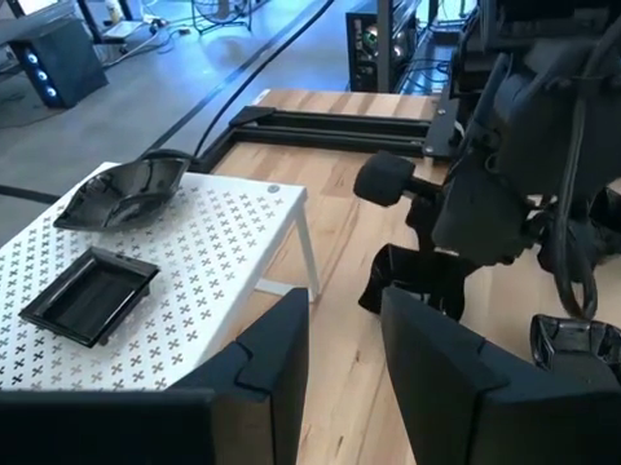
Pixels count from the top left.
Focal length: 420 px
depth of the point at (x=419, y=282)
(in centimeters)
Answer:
37.1 cm
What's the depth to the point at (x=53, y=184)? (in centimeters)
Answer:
230.0 cm
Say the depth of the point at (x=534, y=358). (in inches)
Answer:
13.4 in
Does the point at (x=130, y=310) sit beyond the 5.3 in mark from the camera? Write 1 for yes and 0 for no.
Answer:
1
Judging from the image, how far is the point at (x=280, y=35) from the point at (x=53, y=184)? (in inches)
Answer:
91.8 in
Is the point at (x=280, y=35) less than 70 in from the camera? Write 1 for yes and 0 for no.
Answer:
0
